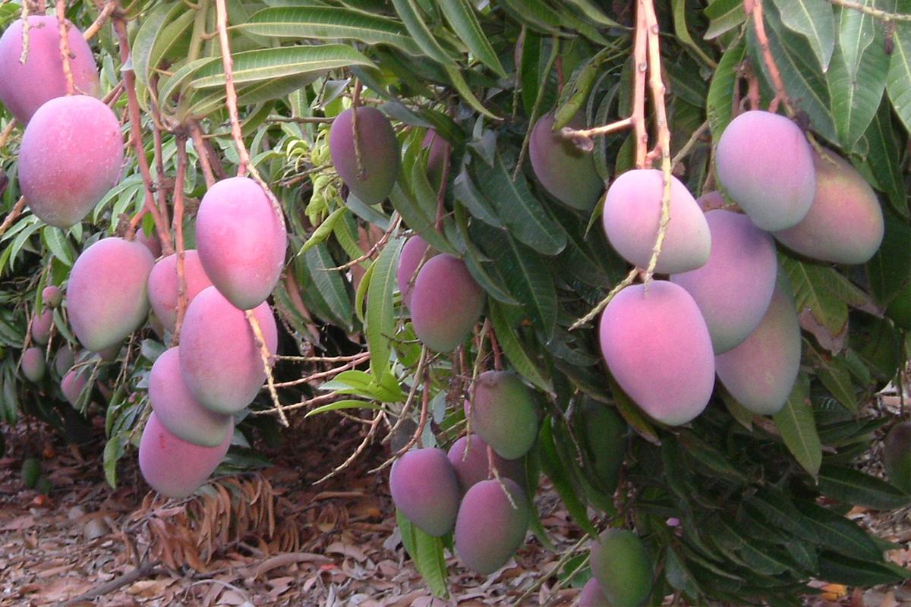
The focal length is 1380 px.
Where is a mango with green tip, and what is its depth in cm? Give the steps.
Location: (504, 413)
Edge pixels: (488, 371), (519, 457)
Size in pixels = sqrt((519 - 488)^2 + (457 - 371)^2) = 91 px
Actual size ≈ 10.8 cm
Depth = focal length * actual size / size in pixels = 1380 * 10.8 / 91 = 163.8 cm
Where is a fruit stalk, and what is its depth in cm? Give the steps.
Location: (137, 136)
Edge pixels: (115, 17), (165, 254)
Size in pixels = sqrt((165 - 115)^2 + (254 - 17)^2) = 242 px
Actual size ≈ 20.2 cm
Depth = focal length * actual size / size in pixels = 1380 * 20.2 / 242 = 115.2 cm
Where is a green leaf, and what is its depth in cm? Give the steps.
Location: (279, 63)
Edge pixels: (194, 73), (369, 59)
Size in pixels = sqrt((369 - 194)^2 + (73 - 59)^2) = 176 px
Actual size ≈ 14.9 cm
Depth = focal length * actual size / size in pixels = 1380 * 14.9 / 176 = 116.8 cm
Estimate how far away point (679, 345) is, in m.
1.029
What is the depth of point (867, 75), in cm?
109.8
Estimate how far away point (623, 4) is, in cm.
140.2
